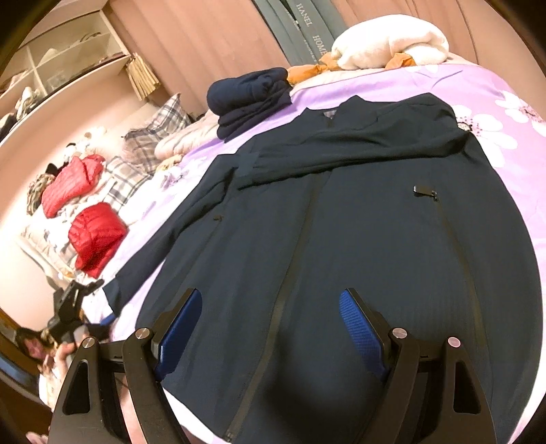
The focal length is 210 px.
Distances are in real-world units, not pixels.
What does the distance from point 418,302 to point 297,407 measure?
0.422 feet

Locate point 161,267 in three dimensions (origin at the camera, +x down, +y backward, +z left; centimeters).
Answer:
(6.3, -33.1, 19.5)

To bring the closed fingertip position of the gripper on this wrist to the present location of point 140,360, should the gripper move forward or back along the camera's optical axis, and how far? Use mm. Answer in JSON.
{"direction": "back", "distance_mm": 77}

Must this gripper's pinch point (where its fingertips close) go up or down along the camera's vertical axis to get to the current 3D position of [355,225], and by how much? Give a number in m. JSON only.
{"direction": "up", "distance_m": 0.044}

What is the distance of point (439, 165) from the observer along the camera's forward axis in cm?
20.6

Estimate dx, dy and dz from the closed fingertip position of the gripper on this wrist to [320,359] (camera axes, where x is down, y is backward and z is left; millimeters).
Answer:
(68, -17, -39)

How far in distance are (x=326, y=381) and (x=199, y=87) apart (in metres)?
1.85

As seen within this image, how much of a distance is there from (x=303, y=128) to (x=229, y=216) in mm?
302

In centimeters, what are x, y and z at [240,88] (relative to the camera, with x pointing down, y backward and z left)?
(-52.5, -63.1, 11.6)

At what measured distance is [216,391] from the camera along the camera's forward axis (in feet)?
0.50

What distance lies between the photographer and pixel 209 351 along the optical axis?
188 millimetres

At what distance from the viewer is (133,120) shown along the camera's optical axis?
121.7 cm

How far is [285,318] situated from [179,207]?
0.40 m

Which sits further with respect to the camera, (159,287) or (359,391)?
(159,287)

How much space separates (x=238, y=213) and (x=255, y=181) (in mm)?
74

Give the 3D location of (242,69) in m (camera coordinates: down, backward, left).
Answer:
(-1.177, -1.173, 0.214)

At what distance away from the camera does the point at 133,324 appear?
0.29 m

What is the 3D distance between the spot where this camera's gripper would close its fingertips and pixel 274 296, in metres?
0.08

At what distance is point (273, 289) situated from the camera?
0.690ft

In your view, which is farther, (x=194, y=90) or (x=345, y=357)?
(x=194, y=90)

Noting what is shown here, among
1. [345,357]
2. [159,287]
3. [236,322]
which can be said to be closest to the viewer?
[345,357]

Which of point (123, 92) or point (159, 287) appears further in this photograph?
point (123, 92)

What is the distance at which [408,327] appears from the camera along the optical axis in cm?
12.6

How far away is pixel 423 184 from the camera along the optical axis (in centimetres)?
20.4

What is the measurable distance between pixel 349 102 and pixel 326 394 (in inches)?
23.39

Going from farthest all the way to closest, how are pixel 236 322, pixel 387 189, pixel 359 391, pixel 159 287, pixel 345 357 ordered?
pixel 159 287 > pixel 387 189 > pixel 236 322 > pixel 345 357 > pixel 359 391

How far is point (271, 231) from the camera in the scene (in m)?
0.28
